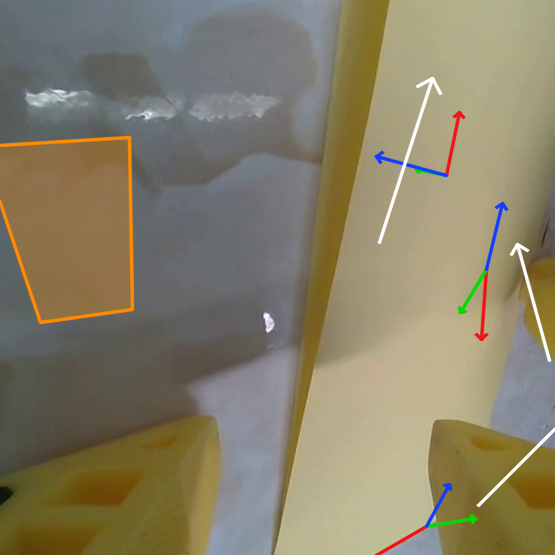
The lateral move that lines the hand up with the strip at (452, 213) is 0.033 meters to the right.
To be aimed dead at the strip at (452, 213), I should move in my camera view up.
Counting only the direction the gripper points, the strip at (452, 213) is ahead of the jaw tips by 0.050 meters.
